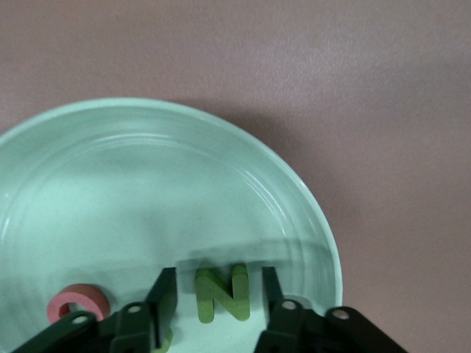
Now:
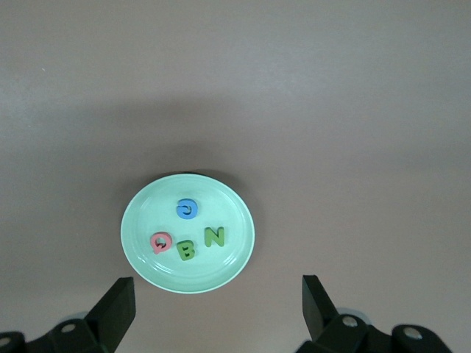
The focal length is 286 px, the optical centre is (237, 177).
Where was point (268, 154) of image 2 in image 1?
[372, 35]
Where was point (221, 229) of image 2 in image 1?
[240, 271]
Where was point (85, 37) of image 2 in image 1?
out of view
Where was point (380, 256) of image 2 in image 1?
out of view
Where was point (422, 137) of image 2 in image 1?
out of view
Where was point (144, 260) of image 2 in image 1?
out of view
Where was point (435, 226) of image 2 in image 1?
out of view
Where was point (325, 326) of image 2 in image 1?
on the gripper
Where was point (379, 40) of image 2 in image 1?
out of view
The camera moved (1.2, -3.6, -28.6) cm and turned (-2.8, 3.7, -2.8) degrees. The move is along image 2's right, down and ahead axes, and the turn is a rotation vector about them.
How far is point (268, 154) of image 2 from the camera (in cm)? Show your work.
In image 1: (372, 35)
Lens distortion: small
Without the rotation = (372, 35) rotated by (2.8, -3.7, 2.8) degrees = (360, 28)
Shift in y = 28 - 154 = -126 px
Pixels from centre = 28 - 177 = -149 px
Depth = (focal length * move down - pixels from centre * move ahead) / shift = (286 * (-3.6) - (-149) * (-28.6)) / (-126) = (-1029.6 - 4261.4) / (-126) = -5291 / (-126) = 42.0 cm
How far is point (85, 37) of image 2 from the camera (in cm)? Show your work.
In image 1: out of view, so can't triangulate
Depth by eye: about 36.7 cm
